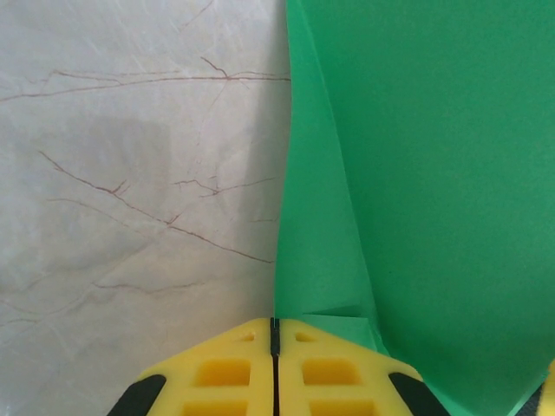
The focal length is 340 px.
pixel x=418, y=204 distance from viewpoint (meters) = 0.08
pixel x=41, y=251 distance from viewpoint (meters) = 0.07
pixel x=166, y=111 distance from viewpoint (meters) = 0.08
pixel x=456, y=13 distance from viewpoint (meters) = 0.07
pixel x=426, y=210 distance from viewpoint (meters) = 0.08
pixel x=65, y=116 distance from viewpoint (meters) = 0.07
